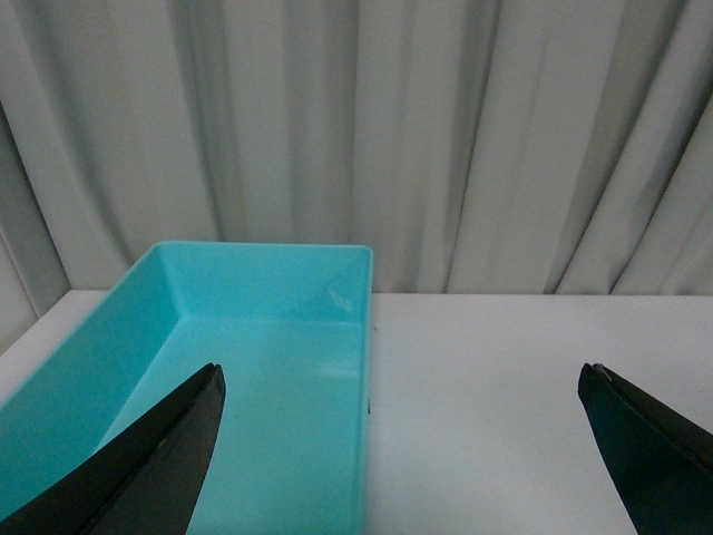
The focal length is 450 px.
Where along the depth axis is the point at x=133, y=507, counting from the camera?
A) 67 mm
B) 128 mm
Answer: A)
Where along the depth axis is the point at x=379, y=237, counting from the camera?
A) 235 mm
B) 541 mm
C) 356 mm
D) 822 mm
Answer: B)
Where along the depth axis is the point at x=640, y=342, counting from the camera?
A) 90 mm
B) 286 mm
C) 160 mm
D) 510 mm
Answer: D)
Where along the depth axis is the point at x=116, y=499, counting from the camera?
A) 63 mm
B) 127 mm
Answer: A)
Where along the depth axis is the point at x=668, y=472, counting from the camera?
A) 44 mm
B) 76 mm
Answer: B)
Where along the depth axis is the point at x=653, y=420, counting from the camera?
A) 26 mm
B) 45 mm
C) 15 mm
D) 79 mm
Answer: D)
